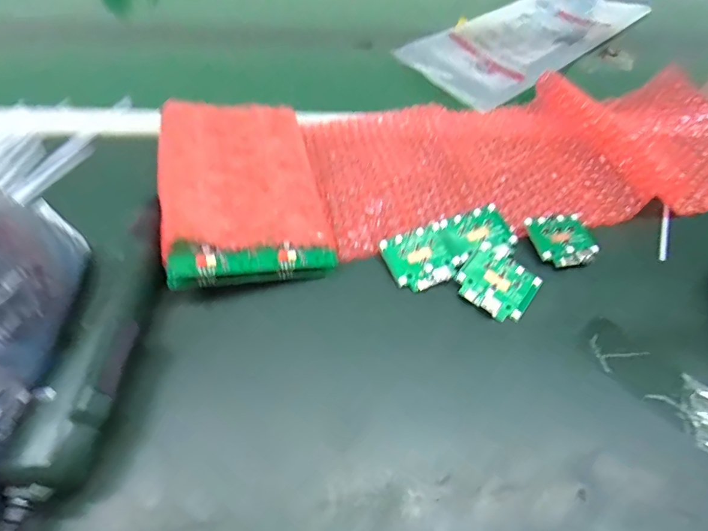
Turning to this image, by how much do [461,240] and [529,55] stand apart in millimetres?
388

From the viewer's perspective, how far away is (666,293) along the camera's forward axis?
342 millimetres

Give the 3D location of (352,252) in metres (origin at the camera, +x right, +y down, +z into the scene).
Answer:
(-0.001, -0.012, 0.378)

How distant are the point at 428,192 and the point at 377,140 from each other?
0.094 meters

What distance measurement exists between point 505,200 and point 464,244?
80 millimetres

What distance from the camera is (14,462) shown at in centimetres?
24.3

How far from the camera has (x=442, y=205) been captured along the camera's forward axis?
41.1 centimetres

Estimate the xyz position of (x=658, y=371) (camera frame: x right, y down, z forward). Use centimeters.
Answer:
(22.3, 7.8, 30.6)

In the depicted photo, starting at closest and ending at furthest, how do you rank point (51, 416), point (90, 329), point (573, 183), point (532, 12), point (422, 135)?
point (51, 416), point (90, 329), point (573, 183), point (422, 135), point (532, 12)

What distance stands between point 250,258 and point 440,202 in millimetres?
185

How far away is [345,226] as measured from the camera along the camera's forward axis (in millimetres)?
394

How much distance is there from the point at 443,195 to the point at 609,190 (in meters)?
0.165

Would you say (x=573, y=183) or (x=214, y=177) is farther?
(x=573, y=183)

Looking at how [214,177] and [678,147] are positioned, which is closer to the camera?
[214,177]

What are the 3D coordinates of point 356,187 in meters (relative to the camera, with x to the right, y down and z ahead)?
(0.003, -0.075, 0.420)

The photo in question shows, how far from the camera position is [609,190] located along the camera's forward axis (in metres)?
0.415

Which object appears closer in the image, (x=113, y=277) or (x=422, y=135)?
(x=113, y=277)

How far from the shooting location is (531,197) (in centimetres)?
41.2

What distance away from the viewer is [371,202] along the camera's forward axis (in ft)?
1.310

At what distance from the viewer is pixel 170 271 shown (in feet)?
1.062

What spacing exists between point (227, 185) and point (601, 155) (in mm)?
362

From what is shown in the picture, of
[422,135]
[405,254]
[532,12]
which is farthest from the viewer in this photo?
[532,12]

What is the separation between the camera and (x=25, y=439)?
0.819ft
